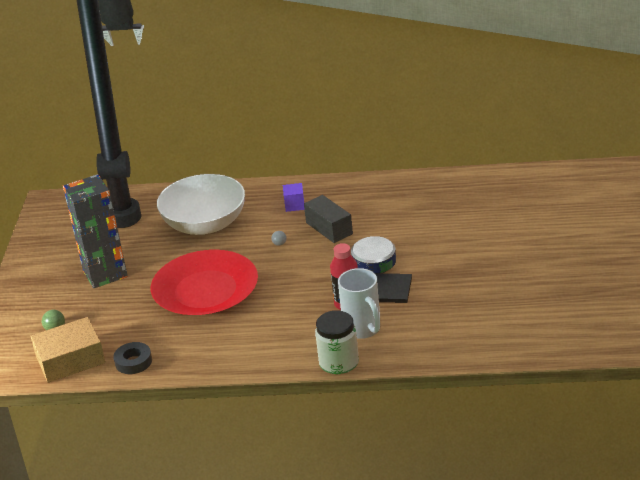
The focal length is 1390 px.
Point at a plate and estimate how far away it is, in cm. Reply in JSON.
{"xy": [204, 282], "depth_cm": 266.7}
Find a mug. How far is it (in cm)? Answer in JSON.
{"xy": [360, 300], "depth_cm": 244.2}
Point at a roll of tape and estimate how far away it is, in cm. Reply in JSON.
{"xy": [134, 363], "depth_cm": 246.4}
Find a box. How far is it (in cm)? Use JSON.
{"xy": [95, 230], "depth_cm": 262.5}
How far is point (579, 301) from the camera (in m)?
2.521
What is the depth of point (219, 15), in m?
5.669
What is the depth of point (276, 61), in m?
5.297
